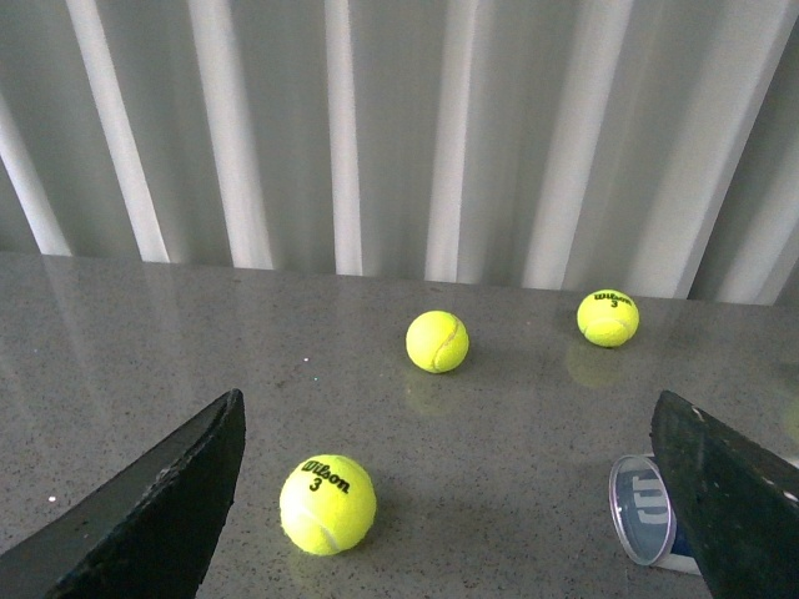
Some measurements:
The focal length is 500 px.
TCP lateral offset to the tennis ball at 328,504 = left: 5.5 cm
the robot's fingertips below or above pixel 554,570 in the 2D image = above
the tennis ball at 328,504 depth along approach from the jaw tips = 14.3 cm
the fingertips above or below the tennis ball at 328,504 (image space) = above
